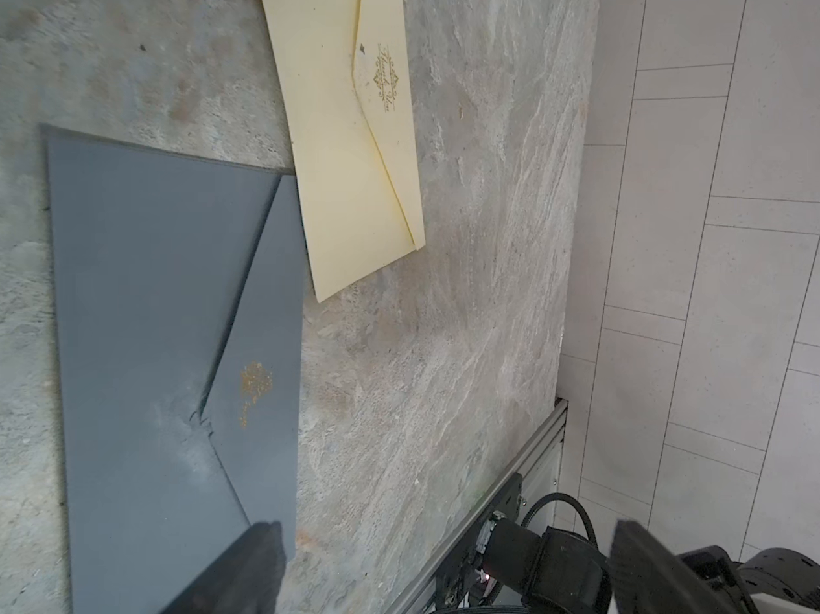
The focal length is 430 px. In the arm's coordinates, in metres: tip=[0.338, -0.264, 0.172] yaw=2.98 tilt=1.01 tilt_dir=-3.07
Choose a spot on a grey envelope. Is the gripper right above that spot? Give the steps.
Grey envelope: pixel (179, 251)
Spot straight below the gripper: (110, 370)
Error right in the image ≈ 0.033 m
Error up in the image ≈ 0.041 m
Image right, in the arm's axes = (cos(yaw), sin(yaw)) = (cos(2.98), sin(2.98)) = (-0.987, 0.161)
Image up, in the arm's axes = (-sin(yaw), cos(yaw)) = (-0.161, -0.987)
Move = error right × image right + error up × image up = 0.033 × (-0.987, 0.161) + 0.041 × (-0.161, -0.987) = (-0.039, -0.035) m
New position = tip + move = (0.338, -0.264) + (-0.039, -0.035) = (0.299, -0.299) m
Distance to move = √((-0.039)² + (-0.035)²) = 0.052 m
Lined up (within 0.02 m)? 0.052 ≥ 0.02, so no
